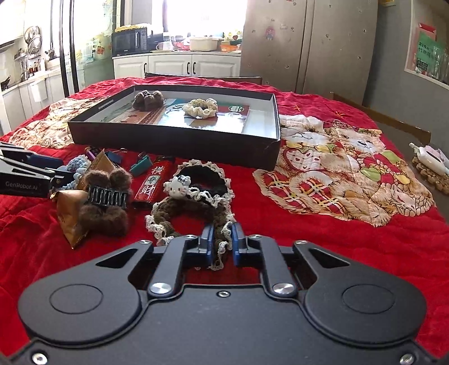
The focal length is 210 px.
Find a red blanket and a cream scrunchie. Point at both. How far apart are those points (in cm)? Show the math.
Red blanket: at (379, 245), depth ≈ 15.6 cm
Cream scrunchie: at (211, 107), depth ≈ 35.3 cm
Offset in the image plane ≈ 25.8 cm
Depth offset = 35.3 − 15.6 = 19.7 cm
Distance = √(offset in the image plane² + depth offset²) = √(25.8² + 19.7²) = 32.5 cm
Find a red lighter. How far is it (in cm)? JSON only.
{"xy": [159, 174], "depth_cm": 21.3}
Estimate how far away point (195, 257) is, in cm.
8.5
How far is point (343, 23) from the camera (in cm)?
91.6
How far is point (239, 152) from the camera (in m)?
0.237
